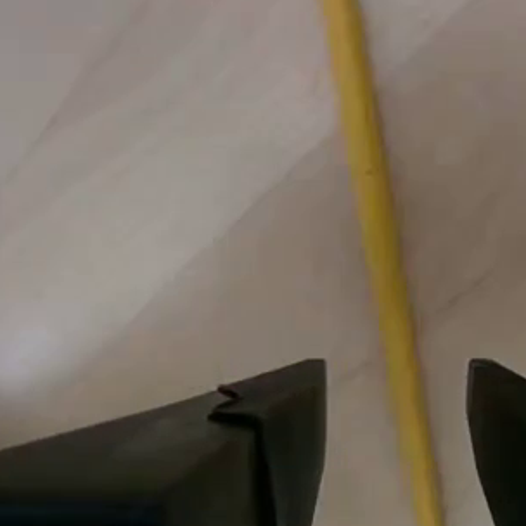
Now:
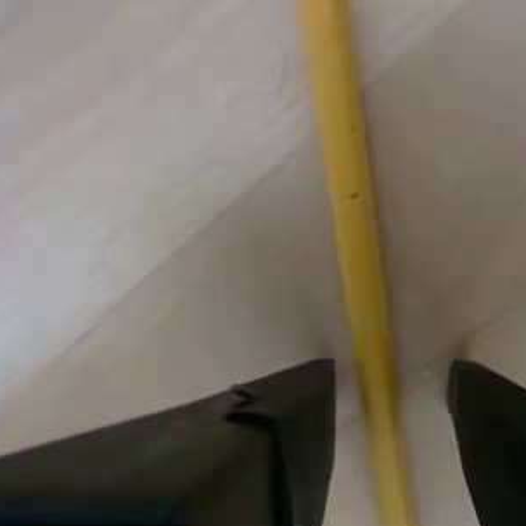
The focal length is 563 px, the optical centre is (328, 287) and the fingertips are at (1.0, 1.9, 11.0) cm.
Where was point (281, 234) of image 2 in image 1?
[314, 205]
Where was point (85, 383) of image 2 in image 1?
[162, 333]
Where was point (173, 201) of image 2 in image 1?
[233, 184]
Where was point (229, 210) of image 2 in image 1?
[275, 188]
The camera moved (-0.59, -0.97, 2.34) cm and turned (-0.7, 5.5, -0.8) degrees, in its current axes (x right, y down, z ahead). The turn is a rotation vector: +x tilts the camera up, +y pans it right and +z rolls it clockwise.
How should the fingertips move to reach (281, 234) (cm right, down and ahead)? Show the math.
Match in image 1: (314, 205)
Lens distortion: small
With the camera's turn undone = (314, 205) rotated by (0.7, -5.5, 0.8) degrees = (261, 197)
Shift in y = 197 - 234 = -37 px
Pixels from centre = 197 - 287 = -90 px
Depth = (focal length × move down - pixels from centre × move ahead) / shift = (563 × (-0.97) - (-90) × 2.34) / (-37) = (-546.11 - (-210.6)) / (-37) = -335.51 / (-37) = 9.1 cm
Right of the camera = (x - centre x) × depth / focal length = (281 - 328) × 9.1 / 563 = -0.8 cm
Down from the camera = (y - centre y) × depth / focal length = (234 - 287) × 9.1 / 563 = -0.9 cm
Offset = (right, down, depth) - fingertips = (-0.8, -0.9, 9.1) - (1.0, 1.9, 11.0) = (-1.8, -2.8, -1.9) cm
If I closed now, would that point be between the fingertips? no
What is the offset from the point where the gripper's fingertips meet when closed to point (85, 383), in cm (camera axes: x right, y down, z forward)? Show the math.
Match in image 1: (162, 333)
Lens distortion: small
With the camera's turn undone = (162, 333) rotated by (0.7, -5.5, 0.8) degrees = (101, 325)
Shift in y = 325 - 383 = -58 px
Pixels from centre = 325 - 287 = 38 px
Depth = (focal length × move down - pixels from centre × move ahead) / shift = (563 × (-0.97) - 38 × 2.34) / (-58) = (-546.11 - 88.92) / (-58) = -635.03 / (-58) = 10.9 cm
Right of the camera = (x - centre x) × depth / focal length = (85 - 328) × 10.9 / 563 = -4.7 cm
Down from the camera = (y - centre y) × depth / focal length = (383 - 287) × 10.9 / 563 = 1.9 cm
Offset = (right, down, depth) - fingertips = (-4.7, 1.9, 10.9) - (1.0, 1.9, 11.0) = (-5.7, 0.0, -0.1) cm
If I closed now, would that point be between the fingertips? no
